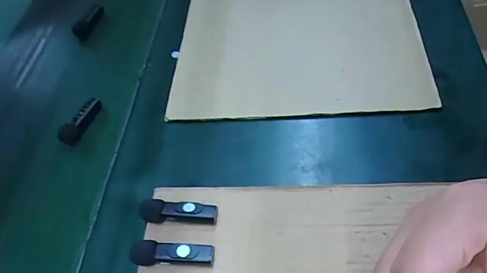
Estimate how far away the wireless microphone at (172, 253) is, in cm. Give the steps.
Edges: (129, 253), (214, 253)
Actual span across the view: about 6.7 cm
Apparent span = 214 - 129 = 85 px
Focal length: about 380 px
Depth = focal length * actual span / apparent span = 380 * 6.7 / 85 = 30.0 cm
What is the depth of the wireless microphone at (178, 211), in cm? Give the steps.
Edges: (139, 210), (217, 211)
Actual span across the view: about 6.6 cm
Apparent span = sqrt((217 - 139)^2 + (211 - 210)^2) = 78 px
Depth = focal length * actual span / apparent span = 380 * 6.6 / 78 = 32.2 cm
